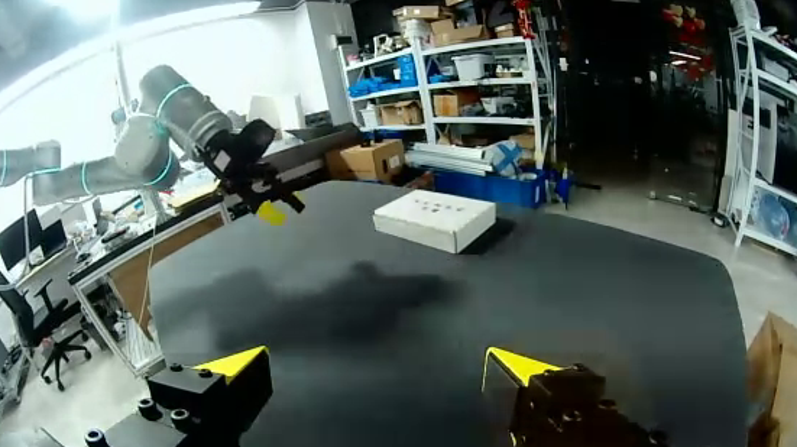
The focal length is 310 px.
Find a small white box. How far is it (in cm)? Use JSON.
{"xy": [434, 219], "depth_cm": 55.1}
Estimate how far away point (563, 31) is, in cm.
195.0
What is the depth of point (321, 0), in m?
3.087
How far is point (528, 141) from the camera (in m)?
2.354
